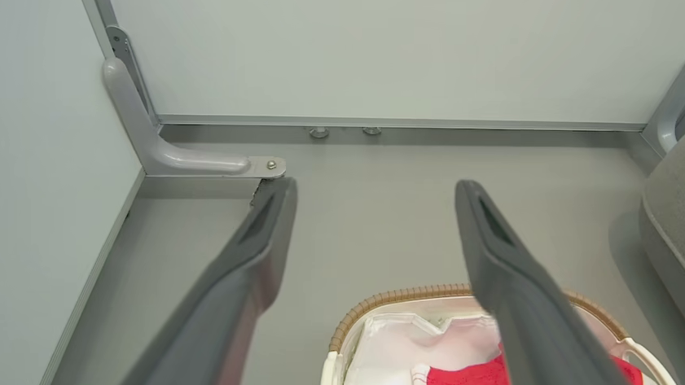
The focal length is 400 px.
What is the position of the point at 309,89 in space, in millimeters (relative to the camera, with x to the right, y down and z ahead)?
(-54, -174, 662)

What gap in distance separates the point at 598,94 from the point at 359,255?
0.520 meters

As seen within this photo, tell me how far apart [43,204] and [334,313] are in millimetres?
351

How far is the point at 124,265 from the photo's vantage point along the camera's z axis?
1.919 feet

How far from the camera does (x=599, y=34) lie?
1.964 ft

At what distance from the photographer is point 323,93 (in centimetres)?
66.8

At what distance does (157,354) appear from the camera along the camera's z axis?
0.065 m

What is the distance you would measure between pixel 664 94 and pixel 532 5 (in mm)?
351

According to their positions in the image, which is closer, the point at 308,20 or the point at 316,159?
the point at 308,20

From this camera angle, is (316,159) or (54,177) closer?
(54,177)

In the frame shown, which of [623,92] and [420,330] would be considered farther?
[623,92]

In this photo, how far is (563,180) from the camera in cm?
73.0

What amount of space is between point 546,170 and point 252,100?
0.561 metres

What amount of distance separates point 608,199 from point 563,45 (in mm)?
294

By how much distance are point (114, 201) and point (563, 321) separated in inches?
22.28

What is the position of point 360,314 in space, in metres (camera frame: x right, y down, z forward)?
(0.018, 0.116, 0.387)

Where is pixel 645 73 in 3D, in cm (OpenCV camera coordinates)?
(53.6, -21.0, 65.4)

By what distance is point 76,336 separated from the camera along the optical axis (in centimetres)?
51.6

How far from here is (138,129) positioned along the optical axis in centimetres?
54.7

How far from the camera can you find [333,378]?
0.351 metres

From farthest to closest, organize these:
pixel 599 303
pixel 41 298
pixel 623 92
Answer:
pixel 623 92 > pixel 599 303 > pixel 41 298

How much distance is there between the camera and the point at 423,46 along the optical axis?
60.9 centimetres

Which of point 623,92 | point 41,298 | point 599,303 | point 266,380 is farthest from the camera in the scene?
point 623,92
